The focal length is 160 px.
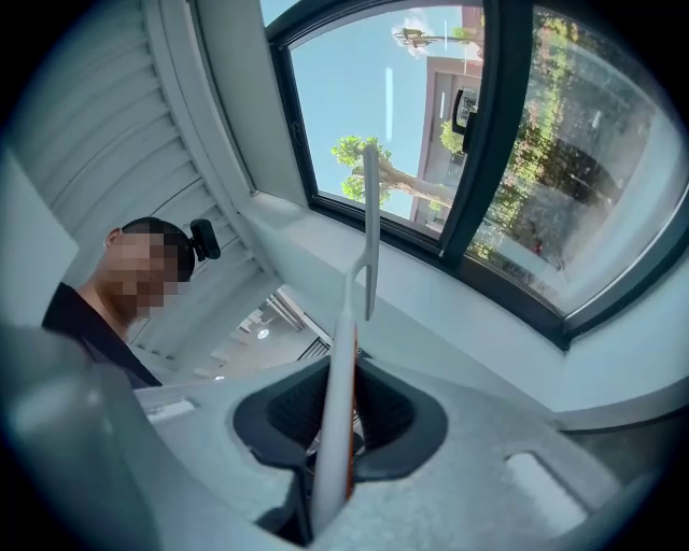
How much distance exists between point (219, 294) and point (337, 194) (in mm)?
1782

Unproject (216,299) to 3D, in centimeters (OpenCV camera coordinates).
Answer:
(-152.9, 25.8, 162.7)

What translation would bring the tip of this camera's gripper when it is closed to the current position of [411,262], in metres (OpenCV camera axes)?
(0.257, -0.114, 0.488)

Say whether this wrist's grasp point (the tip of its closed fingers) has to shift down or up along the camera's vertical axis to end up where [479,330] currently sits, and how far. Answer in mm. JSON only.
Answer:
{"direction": "down", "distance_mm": 113}

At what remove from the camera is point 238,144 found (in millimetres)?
839

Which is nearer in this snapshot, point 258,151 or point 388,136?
point 388,136

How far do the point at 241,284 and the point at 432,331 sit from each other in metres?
2.07

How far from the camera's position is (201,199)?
105.8cm

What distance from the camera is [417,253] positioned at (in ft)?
1.94

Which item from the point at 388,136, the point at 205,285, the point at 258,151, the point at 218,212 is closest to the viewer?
the point at 388,136

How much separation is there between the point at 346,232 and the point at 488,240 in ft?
1.85

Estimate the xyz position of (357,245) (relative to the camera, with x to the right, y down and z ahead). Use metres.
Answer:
(0.050, -0.134, 0.669)

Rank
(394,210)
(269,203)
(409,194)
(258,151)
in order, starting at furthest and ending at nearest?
(269,203), (258,151), (394,210), (409,194)

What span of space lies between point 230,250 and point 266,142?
125.5cm

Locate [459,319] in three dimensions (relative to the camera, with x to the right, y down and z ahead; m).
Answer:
(0.356, 0.130, 0.445)

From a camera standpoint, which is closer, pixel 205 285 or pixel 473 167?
pixel 473 167

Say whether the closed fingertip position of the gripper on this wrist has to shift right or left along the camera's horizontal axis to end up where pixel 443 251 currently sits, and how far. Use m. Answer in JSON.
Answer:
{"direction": "right", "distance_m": 0.356}

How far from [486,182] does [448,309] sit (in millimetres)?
385

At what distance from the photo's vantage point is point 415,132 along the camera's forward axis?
14.37 inches

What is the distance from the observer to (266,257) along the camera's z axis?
170.7 cm

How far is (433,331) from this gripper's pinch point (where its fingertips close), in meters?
0.43

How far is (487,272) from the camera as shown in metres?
0.49

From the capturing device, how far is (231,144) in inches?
32.50

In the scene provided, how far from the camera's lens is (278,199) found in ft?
3.33

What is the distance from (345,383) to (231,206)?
63.59 inches

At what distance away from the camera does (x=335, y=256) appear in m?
0.64

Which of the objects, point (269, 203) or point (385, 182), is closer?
point (385, 182)
